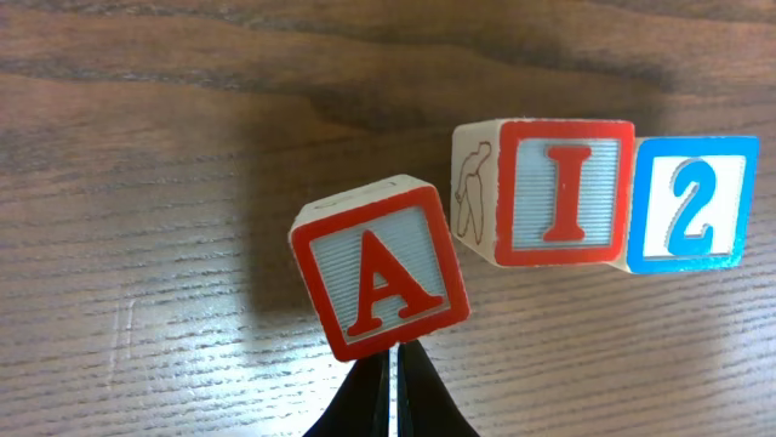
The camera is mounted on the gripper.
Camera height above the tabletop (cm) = 10
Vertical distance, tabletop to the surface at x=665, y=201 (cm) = 3
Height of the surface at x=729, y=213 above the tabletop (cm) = 3
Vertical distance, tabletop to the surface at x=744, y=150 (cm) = 3
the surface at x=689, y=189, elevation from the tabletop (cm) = 3
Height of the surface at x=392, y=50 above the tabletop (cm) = 0
